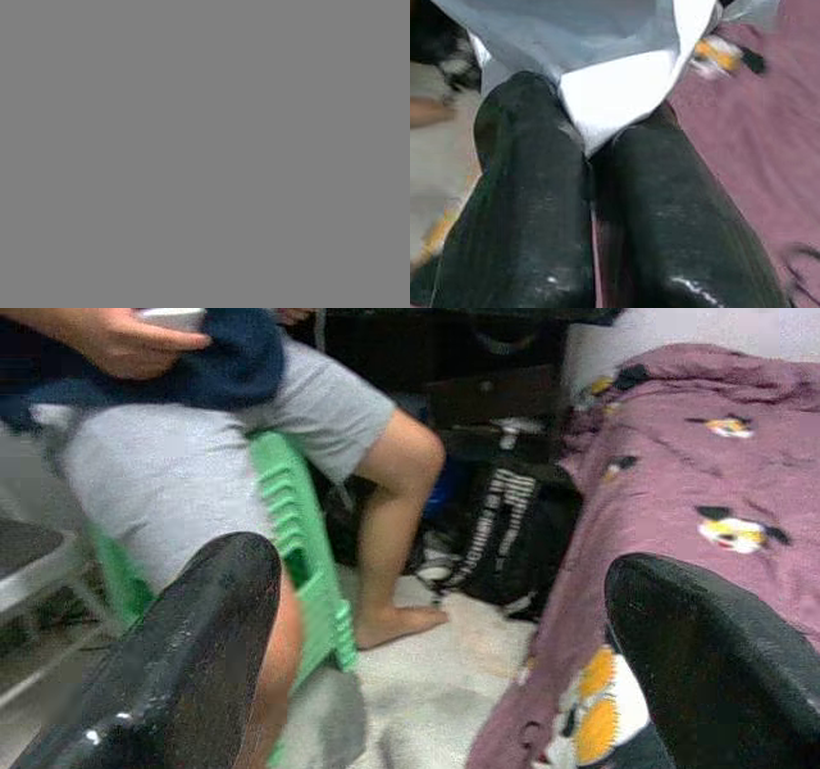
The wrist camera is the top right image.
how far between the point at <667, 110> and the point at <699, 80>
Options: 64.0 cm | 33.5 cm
64.0 cm
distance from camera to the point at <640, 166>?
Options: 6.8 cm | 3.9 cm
6.8 cm
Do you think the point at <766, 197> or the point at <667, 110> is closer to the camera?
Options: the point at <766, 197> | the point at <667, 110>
the point at <667, 110>
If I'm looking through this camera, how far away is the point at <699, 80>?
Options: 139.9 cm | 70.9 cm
70.9 cm
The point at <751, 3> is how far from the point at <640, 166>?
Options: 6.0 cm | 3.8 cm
6.0 cm
